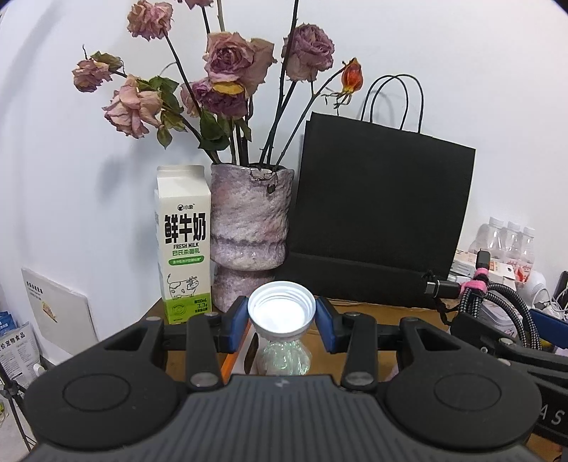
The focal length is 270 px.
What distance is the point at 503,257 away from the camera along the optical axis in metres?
0.418

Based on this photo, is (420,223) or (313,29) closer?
(313,29)

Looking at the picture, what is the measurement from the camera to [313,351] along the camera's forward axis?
14.35 inches

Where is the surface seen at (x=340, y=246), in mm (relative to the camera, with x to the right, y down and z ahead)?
(83, 14, 375)

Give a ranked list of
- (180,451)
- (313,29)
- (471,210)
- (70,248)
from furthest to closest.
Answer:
(70,248) → (471,210) → (313,29) → (180,451)

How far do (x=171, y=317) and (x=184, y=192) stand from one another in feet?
0.622

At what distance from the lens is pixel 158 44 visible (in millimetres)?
408

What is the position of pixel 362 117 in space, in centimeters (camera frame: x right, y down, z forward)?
(13.2, -19.7, 39.3)

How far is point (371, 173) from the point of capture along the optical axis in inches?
13.55

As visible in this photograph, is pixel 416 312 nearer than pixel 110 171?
Yes

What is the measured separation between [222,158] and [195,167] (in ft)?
0.176

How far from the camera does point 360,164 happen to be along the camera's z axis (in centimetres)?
34.4

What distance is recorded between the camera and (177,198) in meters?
0.325

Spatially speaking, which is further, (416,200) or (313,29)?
(416,200)

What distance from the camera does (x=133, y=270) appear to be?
22.01 inches

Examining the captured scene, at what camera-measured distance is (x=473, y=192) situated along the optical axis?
1.407 ft

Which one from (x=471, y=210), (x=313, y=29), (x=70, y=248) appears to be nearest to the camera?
(x=313, y=29)

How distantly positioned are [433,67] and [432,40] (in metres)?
0.066

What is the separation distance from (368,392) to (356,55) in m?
0.509

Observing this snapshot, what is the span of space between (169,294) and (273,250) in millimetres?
167

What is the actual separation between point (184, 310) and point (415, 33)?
0.652 metres

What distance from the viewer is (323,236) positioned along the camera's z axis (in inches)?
14.73

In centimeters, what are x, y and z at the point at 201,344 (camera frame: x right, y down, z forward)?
(-2.6, 3.5, 7.7)
